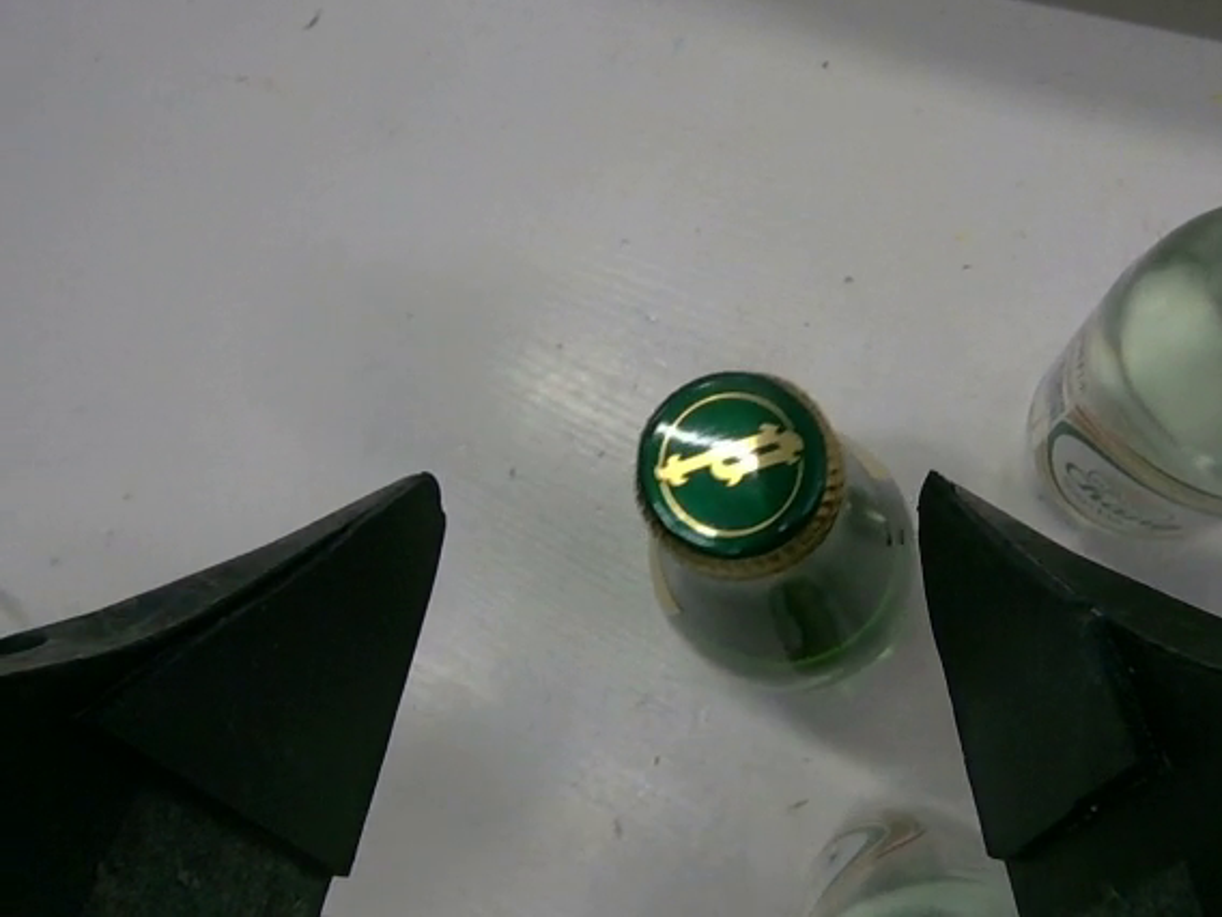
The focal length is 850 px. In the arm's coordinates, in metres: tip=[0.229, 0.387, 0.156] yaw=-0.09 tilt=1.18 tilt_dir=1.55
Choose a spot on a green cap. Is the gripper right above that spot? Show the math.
Green cap: at (739, 455)
Spot straight below the gripper: (676, 501)
Offset right in the picture ≈ 0.017 m
Offset up in the picture ≈ -0.001 m
Picture right, in the arm's axes = (cos(yaw), sin(yaw)) = (cos(-0.09), sin(-0.09)) = (0.996, -0.090)
Picture up, in the arm's axes = (-sin(yaw), cos(yaw)) = (0.090, 0.996)
Move = offset right × picture right + offset up × picture up = 0.017 × (0.996, -0.090) + (-0.001) × (0.090, 0.996) = (0.017, -0.003) m
Goal = tip + move = (0.229, 0.387) + (0.017, -0.003) = (0.246, 0.384) m
Distance to move = √(0.017² + (-0.003)²) = 0.017 m
Lined up (within 0.02 m)? 0.017 < 0.02, so yes
